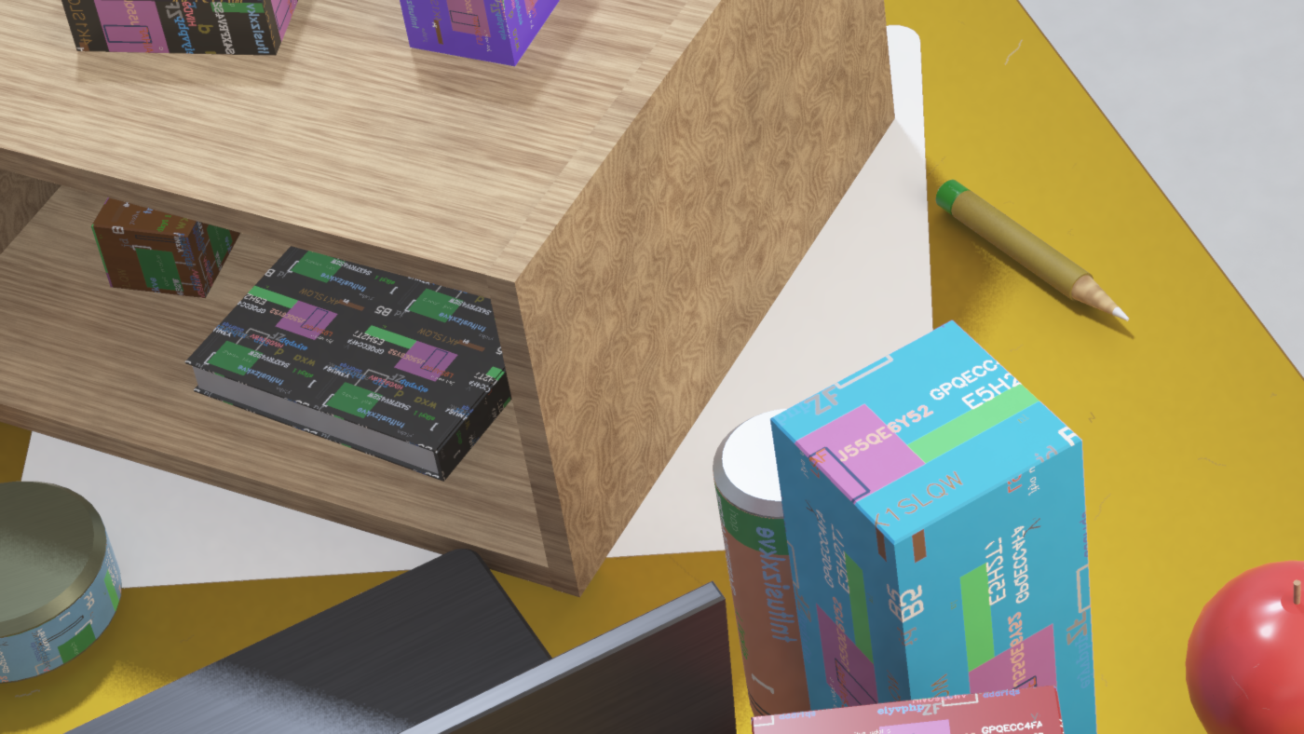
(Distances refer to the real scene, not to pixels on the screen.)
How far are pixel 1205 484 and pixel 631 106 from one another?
27.5cm

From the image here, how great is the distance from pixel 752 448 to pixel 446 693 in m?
0.178

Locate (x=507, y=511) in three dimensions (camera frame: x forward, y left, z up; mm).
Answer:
(1367, 58, -58)

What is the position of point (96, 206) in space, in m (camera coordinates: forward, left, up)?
(1.535, 0.250, 0.072)

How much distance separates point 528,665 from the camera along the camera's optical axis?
1.308 metres

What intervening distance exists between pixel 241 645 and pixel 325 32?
245 millimetres

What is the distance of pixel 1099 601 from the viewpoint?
131.1 centimetres

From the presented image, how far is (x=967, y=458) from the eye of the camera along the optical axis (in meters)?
1.102

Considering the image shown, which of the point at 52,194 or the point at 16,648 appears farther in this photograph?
the point at 52,194

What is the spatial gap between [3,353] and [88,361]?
0.131 ft

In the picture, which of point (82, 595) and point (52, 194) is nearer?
point (82, 595)

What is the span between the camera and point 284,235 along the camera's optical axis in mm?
1273

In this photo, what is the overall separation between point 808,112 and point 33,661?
15.49 inches

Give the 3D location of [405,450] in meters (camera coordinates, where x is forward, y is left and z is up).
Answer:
(1.387, 0.100, -0.034)

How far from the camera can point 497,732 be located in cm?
103.2

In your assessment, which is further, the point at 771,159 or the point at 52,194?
the point at 52,194

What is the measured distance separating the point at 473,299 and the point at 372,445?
8.1cm

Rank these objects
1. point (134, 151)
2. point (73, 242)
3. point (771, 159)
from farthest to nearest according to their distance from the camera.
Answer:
point (73, 242) > point (771, 159) > point (134, 151)

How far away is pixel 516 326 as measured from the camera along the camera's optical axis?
1.245 metres

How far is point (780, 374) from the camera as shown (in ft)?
4.663

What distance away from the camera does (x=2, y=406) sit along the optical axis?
4.759ft

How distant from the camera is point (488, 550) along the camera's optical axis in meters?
1.354

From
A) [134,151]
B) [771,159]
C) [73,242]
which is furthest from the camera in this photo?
[73,242]
